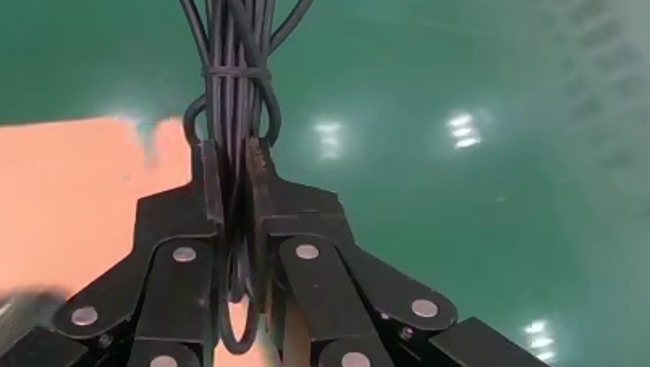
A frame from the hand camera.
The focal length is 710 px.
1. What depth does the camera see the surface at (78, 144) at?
49.9 centimetres.
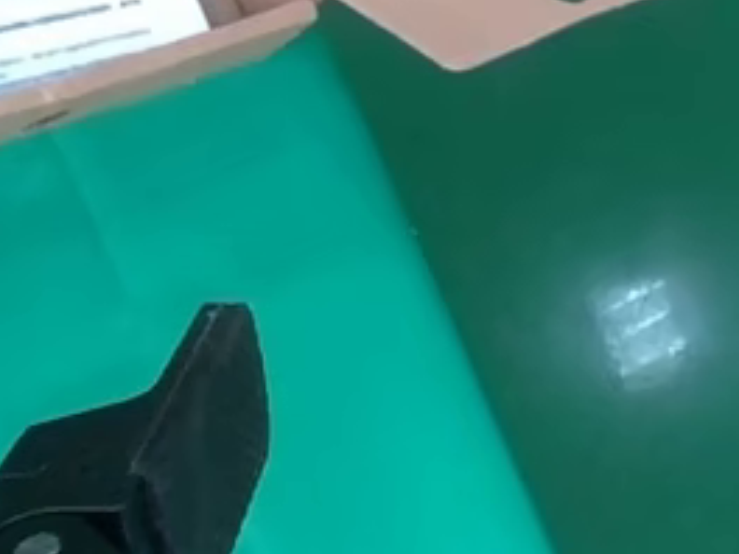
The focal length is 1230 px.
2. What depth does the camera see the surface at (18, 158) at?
41.5 centimetres.
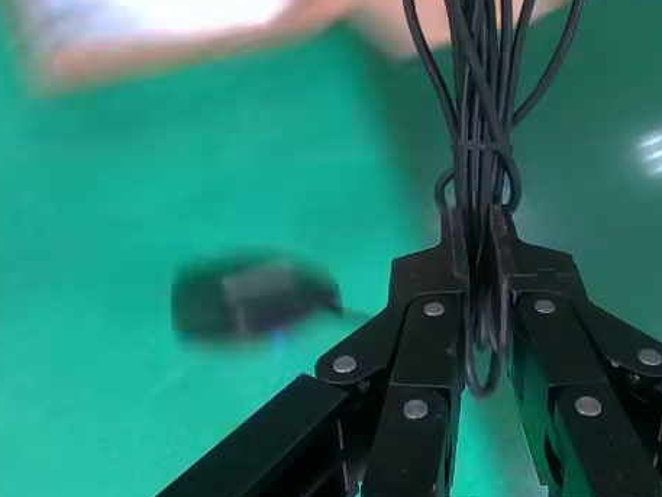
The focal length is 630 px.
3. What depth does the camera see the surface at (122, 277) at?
38.9 centimetres.
